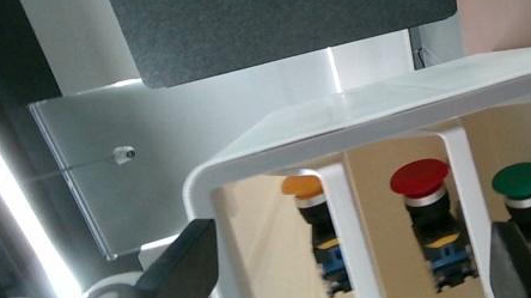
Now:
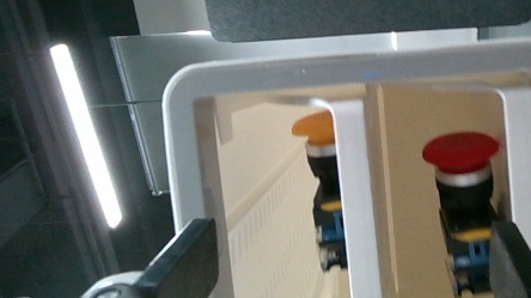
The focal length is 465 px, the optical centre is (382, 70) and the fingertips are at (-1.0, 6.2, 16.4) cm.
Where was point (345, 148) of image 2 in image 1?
[335, 200]
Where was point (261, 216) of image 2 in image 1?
[267, 264]
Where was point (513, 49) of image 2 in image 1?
[443, 104]
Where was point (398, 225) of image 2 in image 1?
[380, 243]
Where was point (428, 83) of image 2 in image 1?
[386, 139]
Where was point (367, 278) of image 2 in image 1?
[370, 294]
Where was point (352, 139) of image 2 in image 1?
[338, 193]
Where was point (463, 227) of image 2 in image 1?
[433, 237]
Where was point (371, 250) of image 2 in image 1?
[368, 272]
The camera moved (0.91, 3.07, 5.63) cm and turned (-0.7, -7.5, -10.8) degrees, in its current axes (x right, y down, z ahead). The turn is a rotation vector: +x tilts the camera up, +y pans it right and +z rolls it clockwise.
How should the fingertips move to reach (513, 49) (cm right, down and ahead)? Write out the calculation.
In image 1: (443, 104)
Lens distortion: small
Corrected for the turn = (443, 104) rotated by (0.7, 7.5, 10.8) degrees = (499, 116)
Shift in y = 116 - 49 = 67 px
Pixels from centre = 116 - 70 = 46 px
Depth = (focal length · move down - pixels from centre · move ahead) / shift = (465 · 3.07 - 46 · 5.63) / 67 = (1427.55 - 258.98) / 67 = 1168.57 / 67 = 17.4 cm
Right of the camera = (x - centre x) · depth / focal length = (513 - 382) · 17.4 / 465 = 4.9 cm
Down from the camera = (y - centre y) · depth / focal length = (49 - 70) · 17.4 / 465 = -0.8 cm
From the fingertips = (right, down, depth) - fingertips = (4.9, -0.8, 17.4) - (-1.0, 6.2, 16.4) = (5.9, -7.0, 1.0) cm
Would closing now pinch that exact spot? no
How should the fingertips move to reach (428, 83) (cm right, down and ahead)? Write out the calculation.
In image 1: (386, 139)
Lens distortion: small
Corrected for the turn = (386, 139) rotated by (0.7, 7.5, 10.8) degrees = (434, 139)
Shift in y = 139 - 83 = 56 px
Pixels from centre = 139 - 70 = 69 px
Depth = (focal length · move down - pixels from centre · move ahead) / shift = (465 · 3.07 - 69 · 5.63) / 56 = (1427.55 - 388.47) / 56 = 1039.08 / 56 = 18.6 cm
Right of the camera = (x - centre x) · depth / focal length = (428 - 382) · 18.6 / 465 = 1.8 cm
Down from the camera = (y - centre y) · depth / focal length = (83 - 70) · 18.6 / 465 = 0.5 cm
From the fingertips = (right, down, depth) - fingertips = (1.8, 0.5, 18.6) - (-1.0, 6.2, 16.4) = (2.8, -5.7, 2.2) cm
Would closing now pinch that exact spot? no
